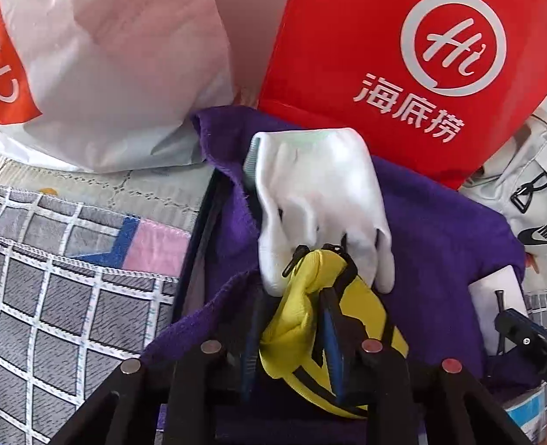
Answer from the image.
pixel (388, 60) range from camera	14 centimetres.
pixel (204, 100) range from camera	17 centimetres.
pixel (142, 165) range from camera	17 centimetres.
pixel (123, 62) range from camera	10 centimetres.
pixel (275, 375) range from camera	10 centimetres.
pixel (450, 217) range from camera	23 centimetres.
